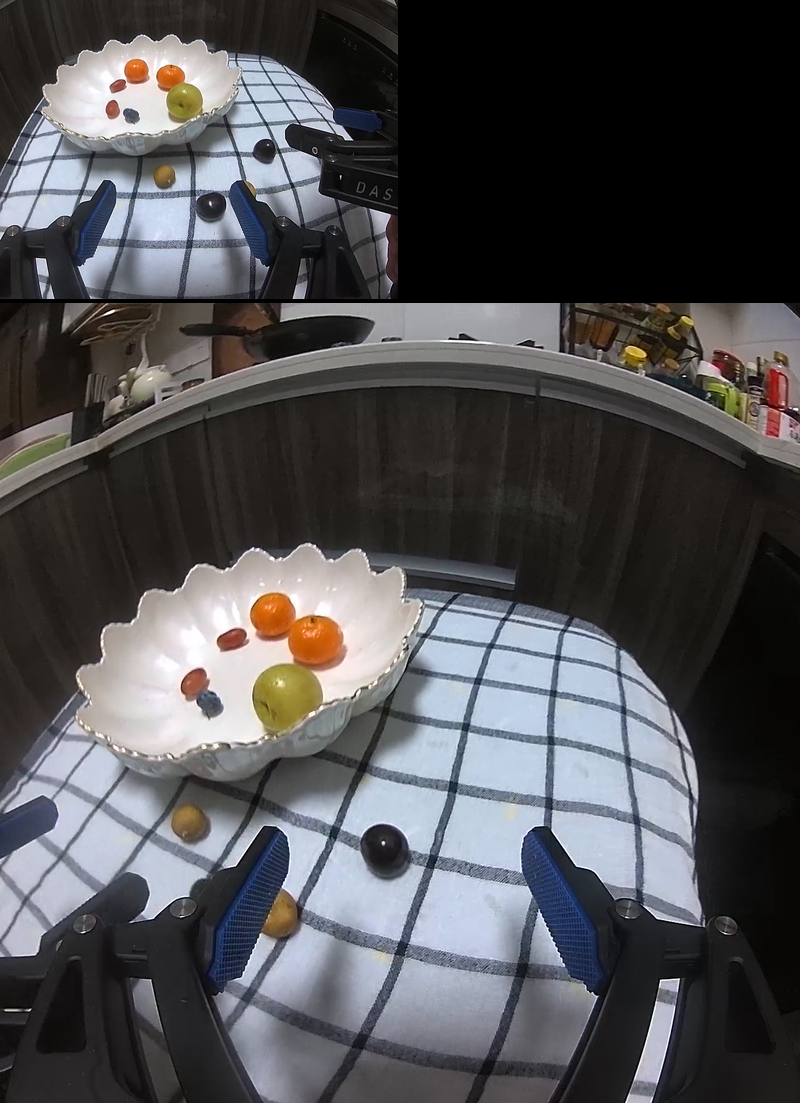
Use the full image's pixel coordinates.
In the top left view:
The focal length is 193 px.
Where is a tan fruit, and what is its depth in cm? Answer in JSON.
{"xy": [163, 176], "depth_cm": 19.1}
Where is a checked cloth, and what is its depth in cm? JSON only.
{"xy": [143, 248], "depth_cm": 15.1}
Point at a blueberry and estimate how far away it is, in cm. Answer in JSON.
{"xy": [130, 115], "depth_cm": 25.3}
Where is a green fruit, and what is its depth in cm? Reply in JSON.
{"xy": [184, 101], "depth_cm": 23.8}
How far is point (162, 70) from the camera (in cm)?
30.3
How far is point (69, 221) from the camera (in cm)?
7.1
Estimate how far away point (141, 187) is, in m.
0.200
